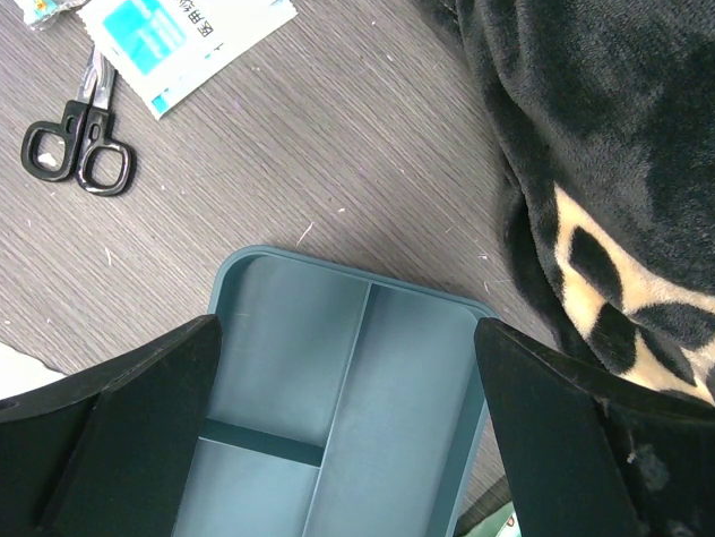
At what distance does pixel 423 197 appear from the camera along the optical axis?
257 mm

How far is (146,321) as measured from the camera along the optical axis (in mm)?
254

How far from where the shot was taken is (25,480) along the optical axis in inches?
2.42

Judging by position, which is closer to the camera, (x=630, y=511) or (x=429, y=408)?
(x=630, y=511)

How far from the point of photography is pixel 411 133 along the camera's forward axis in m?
0.255

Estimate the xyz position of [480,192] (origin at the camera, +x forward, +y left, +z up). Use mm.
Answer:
(258, -71, 44)

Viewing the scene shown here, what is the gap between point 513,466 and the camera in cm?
11.6

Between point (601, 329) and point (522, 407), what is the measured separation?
0.515ft

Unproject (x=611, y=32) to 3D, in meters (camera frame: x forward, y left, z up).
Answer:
(0.154, -0.088, 0.082)

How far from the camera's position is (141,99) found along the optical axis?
9.80 inches

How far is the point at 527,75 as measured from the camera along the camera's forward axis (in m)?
0.184

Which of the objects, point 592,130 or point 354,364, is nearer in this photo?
point 592,130

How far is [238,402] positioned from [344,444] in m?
0.067

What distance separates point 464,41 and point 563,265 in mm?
125

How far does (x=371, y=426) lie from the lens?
260mm

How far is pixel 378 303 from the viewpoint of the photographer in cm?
25.8

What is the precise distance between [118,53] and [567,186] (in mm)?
245

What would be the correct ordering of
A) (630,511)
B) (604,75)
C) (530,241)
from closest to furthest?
1. (630,511)
2. (604,75)
3. (530,241)

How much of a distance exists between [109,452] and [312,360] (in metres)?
0.178

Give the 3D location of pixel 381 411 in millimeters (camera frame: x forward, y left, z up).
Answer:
(260, -14, -84)

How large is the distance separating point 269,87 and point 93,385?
0.682 ft

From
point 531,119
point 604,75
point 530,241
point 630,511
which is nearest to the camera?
point 630,511

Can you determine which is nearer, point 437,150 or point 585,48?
point 585,48
